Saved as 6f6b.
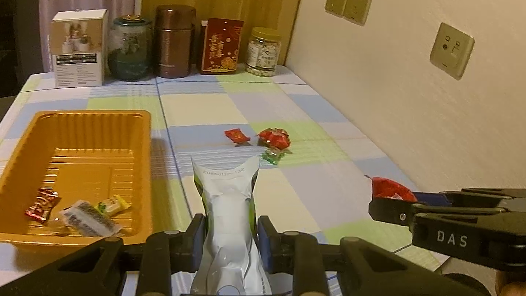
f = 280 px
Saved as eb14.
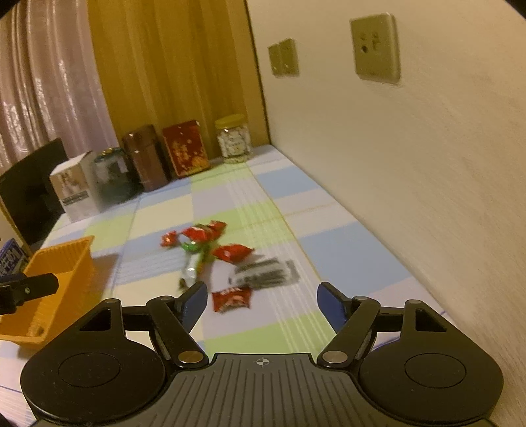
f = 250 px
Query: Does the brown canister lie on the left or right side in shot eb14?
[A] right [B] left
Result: [B]
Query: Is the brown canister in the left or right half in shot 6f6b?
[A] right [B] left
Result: [B]
